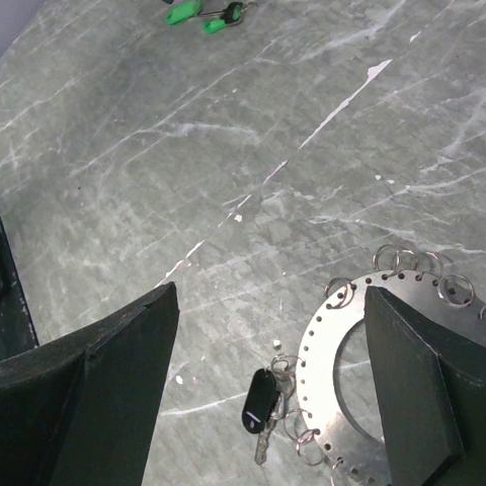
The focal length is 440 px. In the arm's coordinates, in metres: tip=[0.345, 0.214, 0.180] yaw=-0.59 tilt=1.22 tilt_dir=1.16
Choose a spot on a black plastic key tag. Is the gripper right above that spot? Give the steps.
Black plastic key tag: pixel (263, 395)
Where the gripper would land: (393, 338)
Gap right in the image ≈ -0.095 m
Gap up in the image ≈ -0.037 m
Image right, in the arm's axes = (cos(yaw), sin(yaw)) = (cos(-0.59), sin(-0.59)) = (0.831, -0.556)
Image up, in the arm's axes = (-sin(yaw), cos(yaw)) = (0.556, 0.831)
Move = gap right × image right + gap up × image up = -0.095 × (0.831, -0.556) + (-0.037) × (0.556, 0.831) = (-0.100, 0.022) m
Goal = tip + move = (0.345, 0.214) + (-0.100, 0.022) = (0.245, 0.236) m
Distance to move = √((-0.100)² + 0.022²) = 0.102 m
Lined up (within 0.02 m)? 0.102 ≥ 0.02, so no
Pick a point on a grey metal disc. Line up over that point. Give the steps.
Grey metal disc: pixel (344, 440)
Where the gripper would land: (393, 338)
Gap right in the image ≈ -0.036 m
Gap up in the image ≈ -0.065 m
Image right, in the arm's axes = (cos(yaw), sin(yaw)) = (cos(-0.59), sin(-0.59)) = (0.831, -0.556)
Image up, in the arm's axes = (-sin(yaw), cos(yaw)) = (0.556, 0.831)
Move = gap right × image right + gap up × image up = -0.036 × (0.831, -0.556) + (-0.065) × (0.556, 0.831) = (-0.066, -0.034) m
Goal = tip + move = (0.345, 0.214) + (-0.066, -0.034) = (0.279, 0.180) m
Distance to move = √((-0.066)² + (-0.034)²) = 0.074 m
Already lined up (within 0.02 m)? 0.074 ≥ 0.02, so no
